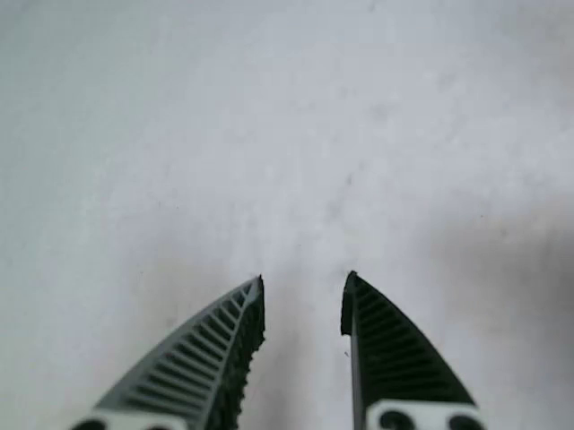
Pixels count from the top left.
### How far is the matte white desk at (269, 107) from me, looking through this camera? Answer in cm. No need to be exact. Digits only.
23

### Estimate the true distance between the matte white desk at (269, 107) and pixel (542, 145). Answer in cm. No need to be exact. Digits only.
14

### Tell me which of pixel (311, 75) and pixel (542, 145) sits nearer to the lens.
pixel (542, 145)

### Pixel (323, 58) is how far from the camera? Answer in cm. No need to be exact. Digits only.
23

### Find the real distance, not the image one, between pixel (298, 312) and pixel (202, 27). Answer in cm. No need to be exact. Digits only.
21

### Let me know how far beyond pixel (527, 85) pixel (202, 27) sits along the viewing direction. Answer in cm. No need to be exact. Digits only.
9

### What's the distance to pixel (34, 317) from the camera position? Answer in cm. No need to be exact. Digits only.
21

